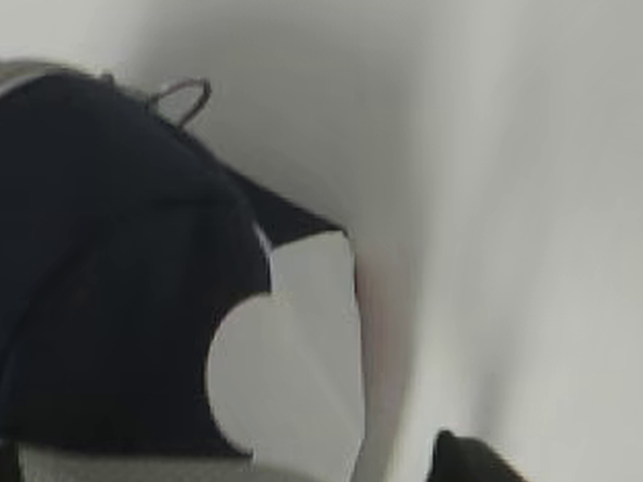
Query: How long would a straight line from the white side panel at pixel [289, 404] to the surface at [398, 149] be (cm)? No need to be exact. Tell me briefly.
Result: Approximately 13 cm.
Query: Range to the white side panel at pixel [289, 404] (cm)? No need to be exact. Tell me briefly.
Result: It's about 28 cm away.
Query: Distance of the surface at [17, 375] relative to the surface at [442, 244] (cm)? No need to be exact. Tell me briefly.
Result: Approximately 20 cm.
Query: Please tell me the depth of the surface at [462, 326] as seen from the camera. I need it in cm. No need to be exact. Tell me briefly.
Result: The camera is 35 cm from the surface at [462, 326].
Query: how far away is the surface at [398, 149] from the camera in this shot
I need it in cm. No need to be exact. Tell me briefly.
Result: I'd estimate 37 cm.
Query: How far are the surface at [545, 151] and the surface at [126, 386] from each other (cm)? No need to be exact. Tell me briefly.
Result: 19 cm
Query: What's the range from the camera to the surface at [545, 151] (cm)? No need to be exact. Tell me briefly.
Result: That's 35 cm.
